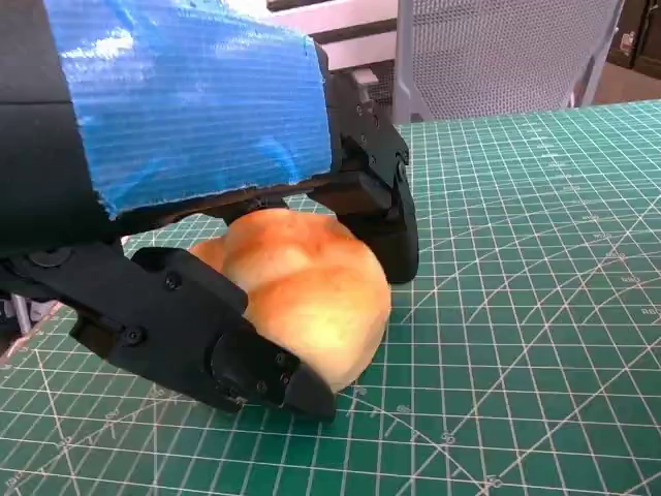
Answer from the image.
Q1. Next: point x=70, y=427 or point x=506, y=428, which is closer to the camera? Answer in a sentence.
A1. Point x=506, y=428 is closer.

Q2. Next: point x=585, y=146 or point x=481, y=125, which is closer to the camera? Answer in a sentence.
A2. Point x=585, y=146 is closer.

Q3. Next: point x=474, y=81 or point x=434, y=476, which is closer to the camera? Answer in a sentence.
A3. Point x=434, y=476 is closer.

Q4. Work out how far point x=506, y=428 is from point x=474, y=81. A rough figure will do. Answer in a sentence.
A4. It's about 772 mm.

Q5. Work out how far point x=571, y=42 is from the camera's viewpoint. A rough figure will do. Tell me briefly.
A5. Estimated at 713 mm.

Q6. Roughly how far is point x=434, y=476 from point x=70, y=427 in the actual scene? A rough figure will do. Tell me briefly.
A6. About 122 mm, straight-line.

